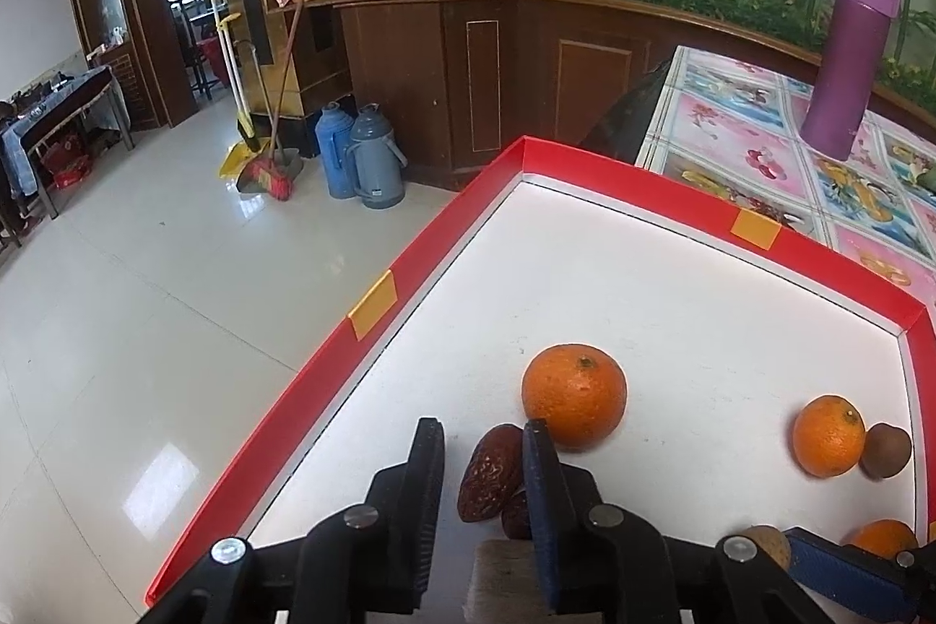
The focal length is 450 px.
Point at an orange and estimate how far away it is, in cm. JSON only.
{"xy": [575, 396], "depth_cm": 12.4}
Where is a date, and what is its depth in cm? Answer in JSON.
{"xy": [484, 474], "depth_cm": 12.1}
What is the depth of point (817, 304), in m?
0.19
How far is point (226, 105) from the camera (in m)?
2.66
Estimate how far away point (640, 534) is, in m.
0.07
